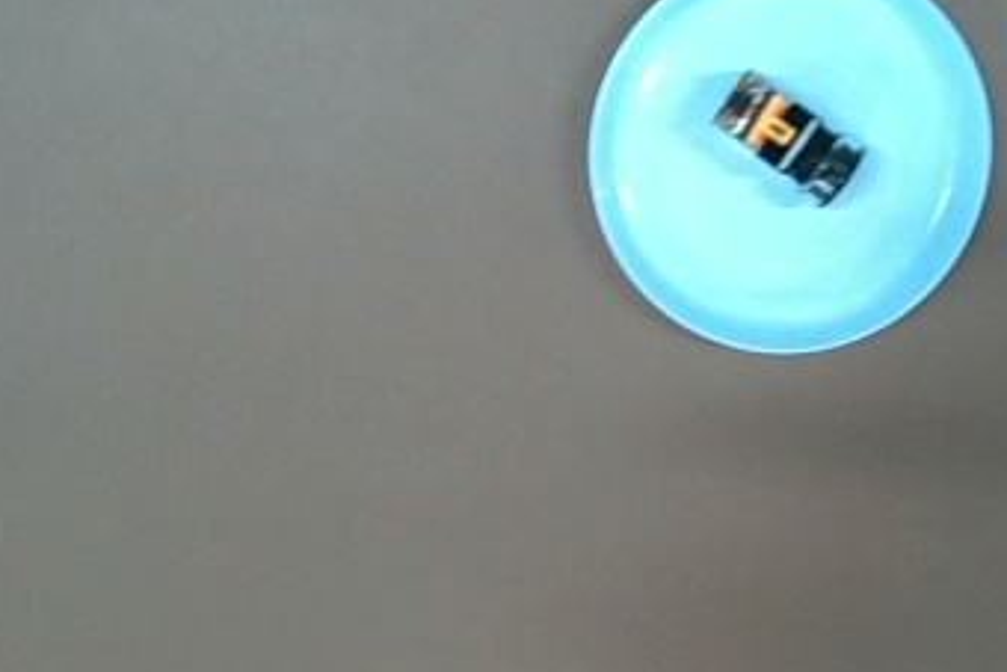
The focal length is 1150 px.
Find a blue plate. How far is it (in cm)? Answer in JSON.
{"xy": [792, 267], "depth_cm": 56.1}
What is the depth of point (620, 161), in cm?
54.7
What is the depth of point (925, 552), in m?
0.604
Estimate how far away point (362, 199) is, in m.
0.563
